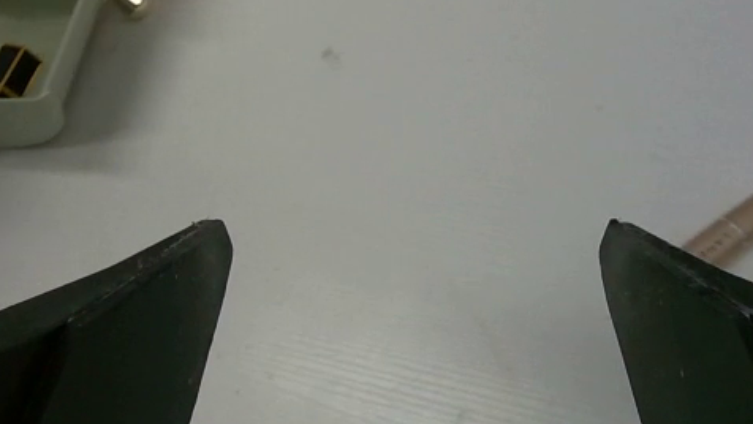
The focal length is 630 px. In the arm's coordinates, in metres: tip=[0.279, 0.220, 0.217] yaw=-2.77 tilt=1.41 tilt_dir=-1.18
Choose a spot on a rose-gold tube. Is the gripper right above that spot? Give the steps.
Rose-gold tube: pixel (730, 233)
Where the gripper would land: (474, 398)
Gap right in the picture ≈ 0.146 m
Gap up in the picture ≈ 0.078 m
Picture right, in the arm's axes = (cos(yaw), sin(yaw)) = (cos(-2.77), sin(-2.77)) = (-0.932, -0.363)
Picture up, in the arm's axes = (-sin(yaw), cos(yaw)) = (0.363, -0.932)
Move = gap right × picture right + gap up × picture up = 0.146 × (-0.932, -0.363) + 0.078 × (0.363, -0.932) = (-0.108, -0.126) m
Target = tip + move = (0.279, 0.220) + (-0.108, -0.126) = (0.171, 0.094) m
Length of the move = √((-0.108)² + (-0.126)²) = 0.166 m
Lined up (within 0.02 m)? 0.166 ≥ 0.02, so no
